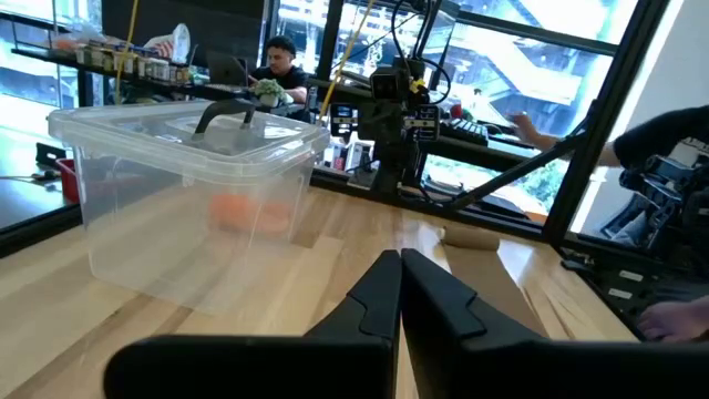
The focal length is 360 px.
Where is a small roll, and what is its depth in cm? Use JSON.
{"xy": [463, 237], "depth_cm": 67.7}
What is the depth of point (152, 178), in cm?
33.0
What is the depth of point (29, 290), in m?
0.355
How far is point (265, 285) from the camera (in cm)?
44.6
